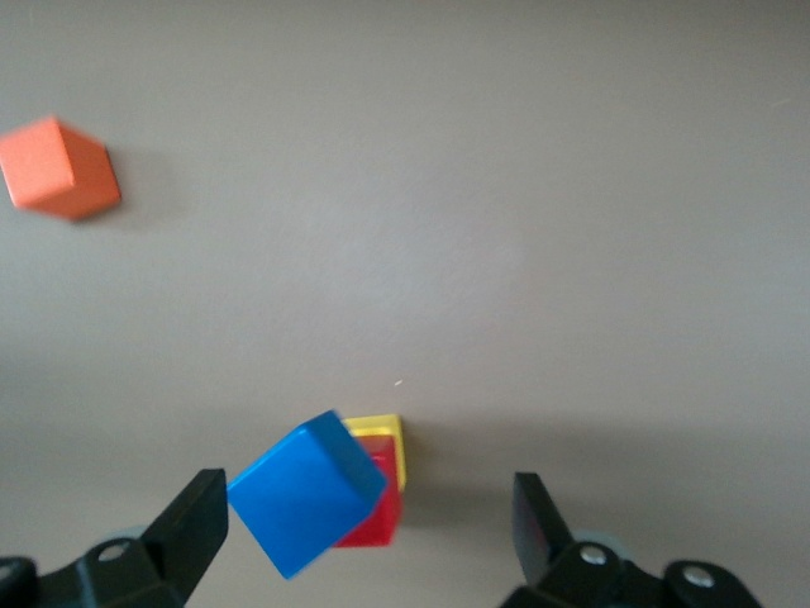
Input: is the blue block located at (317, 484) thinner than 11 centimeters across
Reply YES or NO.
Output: YES
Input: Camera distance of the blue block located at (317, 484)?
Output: approx. 21.2 centimeters
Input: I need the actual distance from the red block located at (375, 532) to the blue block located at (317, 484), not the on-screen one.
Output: approx. 5.2 centimeters
